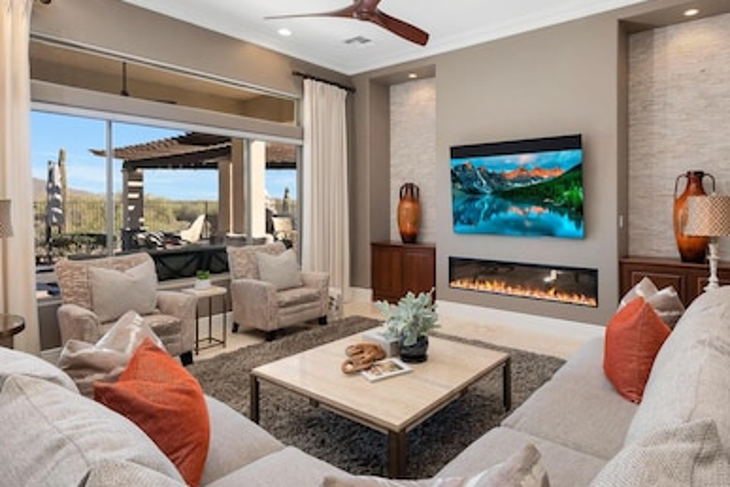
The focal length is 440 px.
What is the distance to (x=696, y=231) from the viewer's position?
252 centimetres

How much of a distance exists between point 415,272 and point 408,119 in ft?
6.77

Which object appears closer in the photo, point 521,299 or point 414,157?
point 521,299

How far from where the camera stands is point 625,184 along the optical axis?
12.5ft

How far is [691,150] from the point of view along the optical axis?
11.5 ft

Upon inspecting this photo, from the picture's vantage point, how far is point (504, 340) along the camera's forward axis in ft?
13.2

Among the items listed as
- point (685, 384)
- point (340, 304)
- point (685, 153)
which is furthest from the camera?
point (340, 304)

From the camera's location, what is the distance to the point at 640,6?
3.39m

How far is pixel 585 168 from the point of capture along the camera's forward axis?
12.7 feet

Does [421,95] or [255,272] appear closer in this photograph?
[255,272]

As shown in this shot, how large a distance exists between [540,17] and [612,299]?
2788 mm

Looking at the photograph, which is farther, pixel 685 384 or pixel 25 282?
pixel 25 282

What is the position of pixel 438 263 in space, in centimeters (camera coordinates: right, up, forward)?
(91, -20, 510)

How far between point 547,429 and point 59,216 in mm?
4142

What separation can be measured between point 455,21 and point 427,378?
12.0 ft

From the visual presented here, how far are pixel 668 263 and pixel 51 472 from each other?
3.98 meters

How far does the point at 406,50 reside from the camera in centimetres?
508

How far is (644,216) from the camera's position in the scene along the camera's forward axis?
3838 millimetres

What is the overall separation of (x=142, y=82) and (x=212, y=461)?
382cm

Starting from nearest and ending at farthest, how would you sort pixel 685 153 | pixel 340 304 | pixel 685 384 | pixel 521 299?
pixel 685 384 → pixel 685 153 → pixel 521 299 → pixel 340 304

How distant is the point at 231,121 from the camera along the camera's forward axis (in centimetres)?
494

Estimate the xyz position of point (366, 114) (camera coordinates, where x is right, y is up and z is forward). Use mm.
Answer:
(96, 1725, 5797)

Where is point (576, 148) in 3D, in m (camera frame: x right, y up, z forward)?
(2.01, 0.91, 3.84)
